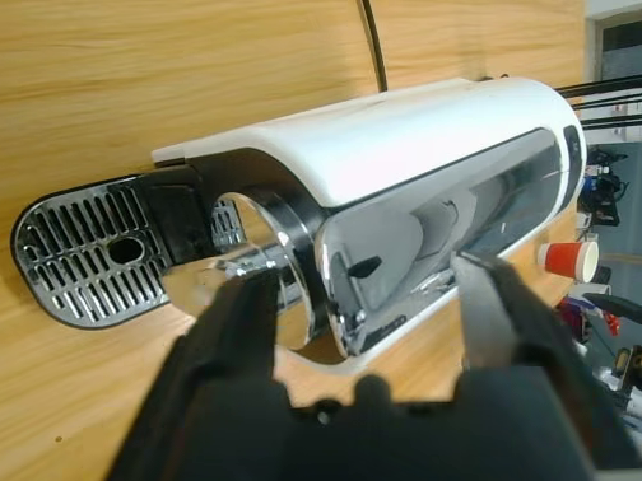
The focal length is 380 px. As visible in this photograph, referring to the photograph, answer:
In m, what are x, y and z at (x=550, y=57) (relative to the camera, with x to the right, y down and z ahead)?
(0.406, -0.322, 0.676)

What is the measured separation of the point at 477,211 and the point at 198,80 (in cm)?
23.3

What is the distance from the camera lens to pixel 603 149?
229.0 cm

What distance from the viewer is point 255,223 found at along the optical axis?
0.13m

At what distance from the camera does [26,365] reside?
24.6 cm

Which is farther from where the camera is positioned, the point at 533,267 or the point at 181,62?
the point at 533,267

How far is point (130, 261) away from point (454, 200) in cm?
20.7

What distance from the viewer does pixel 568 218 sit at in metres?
0.82

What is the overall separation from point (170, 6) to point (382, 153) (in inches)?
9.19

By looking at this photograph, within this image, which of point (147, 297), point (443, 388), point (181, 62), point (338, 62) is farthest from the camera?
point (443, 388)

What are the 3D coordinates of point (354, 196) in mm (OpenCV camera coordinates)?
(11, -13, 119)

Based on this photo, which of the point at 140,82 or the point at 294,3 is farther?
the point at 294,3

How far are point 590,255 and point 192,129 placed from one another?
2.392ft

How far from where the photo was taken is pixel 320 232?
0.12 meters

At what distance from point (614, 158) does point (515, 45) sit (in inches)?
90.44

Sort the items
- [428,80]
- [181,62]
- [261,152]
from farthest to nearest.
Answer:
[428,80]
[181,62]
[261,152]

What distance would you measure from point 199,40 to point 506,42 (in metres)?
0.47

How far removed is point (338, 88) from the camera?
1.255 ft

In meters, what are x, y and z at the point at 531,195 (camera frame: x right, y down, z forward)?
(0.106, -0.023, 0.186)

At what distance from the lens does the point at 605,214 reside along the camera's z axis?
236.9cm

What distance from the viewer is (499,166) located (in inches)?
6.53

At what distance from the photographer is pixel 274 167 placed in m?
0.13

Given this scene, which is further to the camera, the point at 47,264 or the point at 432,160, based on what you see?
the point at 47,264
